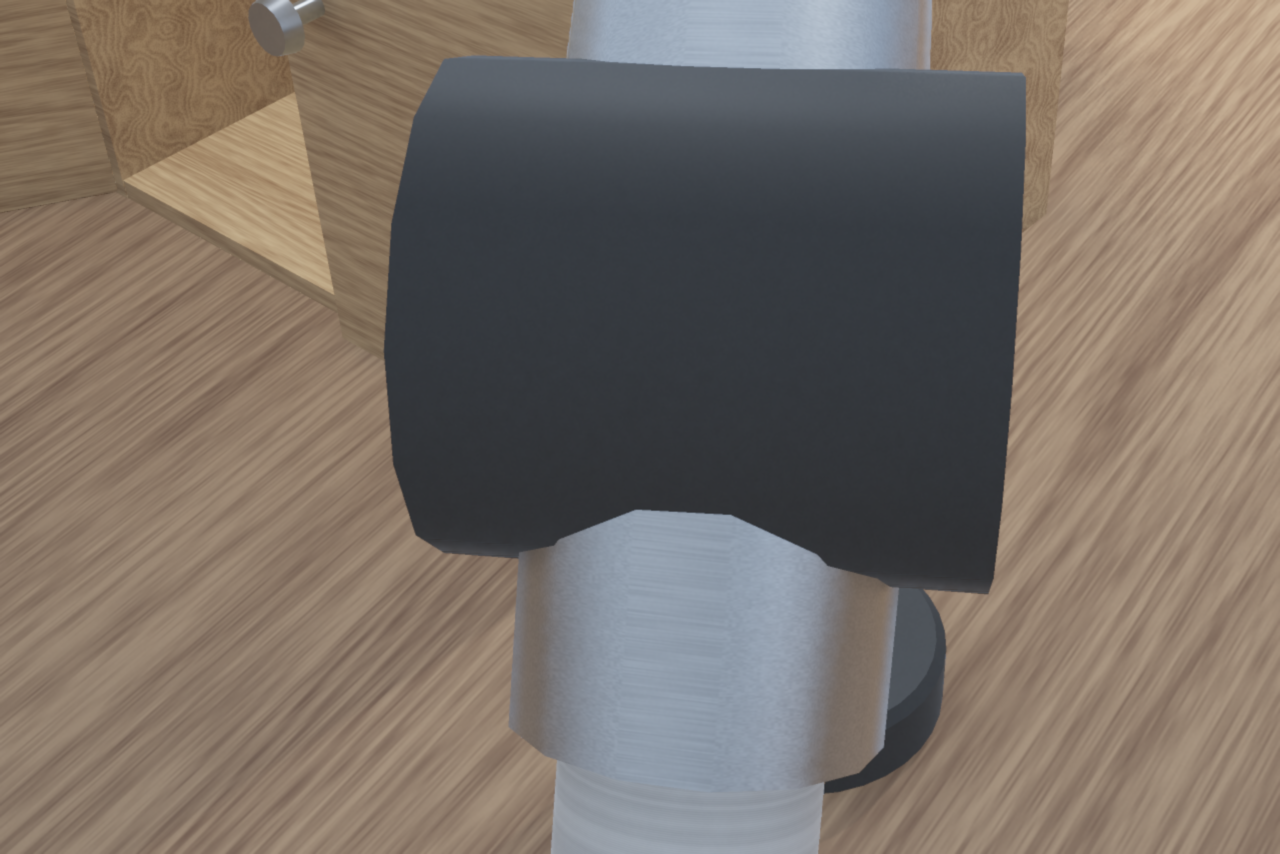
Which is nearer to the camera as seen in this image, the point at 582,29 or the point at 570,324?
the point at 570,324

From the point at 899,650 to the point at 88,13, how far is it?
57.4 cm

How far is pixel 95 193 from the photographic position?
1.041 meters

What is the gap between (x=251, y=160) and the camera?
1046mm

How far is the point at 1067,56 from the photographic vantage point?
111.4cm

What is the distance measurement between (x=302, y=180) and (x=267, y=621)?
339mm

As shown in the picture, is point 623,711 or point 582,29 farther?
point 582,29

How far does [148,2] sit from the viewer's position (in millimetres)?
1001

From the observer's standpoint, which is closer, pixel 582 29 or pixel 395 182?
pixel 582 29

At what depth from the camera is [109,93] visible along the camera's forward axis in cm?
100.5

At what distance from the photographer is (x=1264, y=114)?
1049 mm

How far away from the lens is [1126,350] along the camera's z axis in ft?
2.903

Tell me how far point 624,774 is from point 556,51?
1.488 feet

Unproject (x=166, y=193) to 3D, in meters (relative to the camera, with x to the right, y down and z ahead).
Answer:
(-0.266, -0.131, 1.022)

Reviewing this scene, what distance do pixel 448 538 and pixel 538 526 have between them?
17 millimetres

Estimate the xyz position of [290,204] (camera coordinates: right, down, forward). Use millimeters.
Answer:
(-194, -123, 1006)

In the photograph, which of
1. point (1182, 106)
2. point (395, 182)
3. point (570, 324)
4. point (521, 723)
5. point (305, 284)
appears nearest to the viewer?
point (570, 324)

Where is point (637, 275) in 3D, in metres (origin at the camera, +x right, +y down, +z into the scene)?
(0.000, -0.022, 0.262)

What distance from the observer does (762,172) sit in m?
0.264

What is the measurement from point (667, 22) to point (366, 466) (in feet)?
1.891

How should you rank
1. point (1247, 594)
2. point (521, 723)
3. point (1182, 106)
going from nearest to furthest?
point (521, 723), point (1247, 594), point (1182, 106)

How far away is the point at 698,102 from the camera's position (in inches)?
10.81

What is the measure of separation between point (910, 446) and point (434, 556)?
55.5 cm
